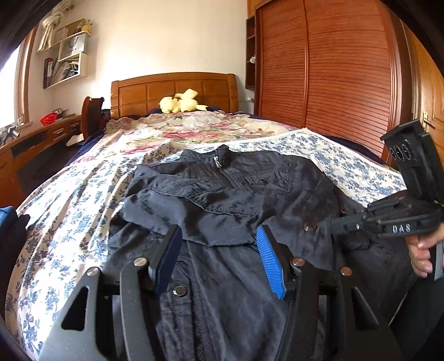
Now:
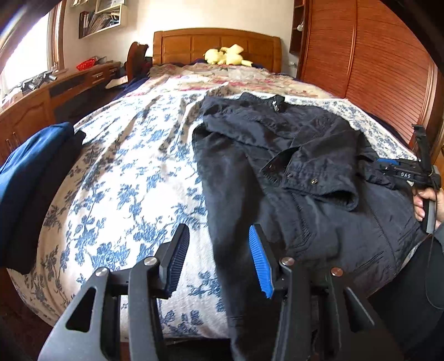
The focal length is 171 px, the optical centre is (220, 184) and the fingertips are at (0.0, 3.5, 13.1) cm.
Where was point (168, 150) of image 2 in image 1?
[89, 245]
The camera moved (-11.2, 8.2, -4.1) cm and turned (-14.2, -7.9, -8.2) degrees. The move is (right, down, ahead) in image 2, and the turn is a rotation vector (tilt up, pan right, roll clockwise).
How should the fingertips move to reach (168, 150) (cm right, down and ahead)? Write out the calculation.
Same point in image 1: (89, 245)
Lens distortion: too large to triangulate
Depth by eye ≈ 30.9 cm
Right of the camera ≈ -9.9 cm
Down from the camera ≈ -6.6 cm
Offset = (right, down, depth) − fingertips = (-9.9, -6.6, 30.9) − (0.0, 3.5, 13.1) = (-9.9, -10.1, 17.8) cm
Between the fingers? no
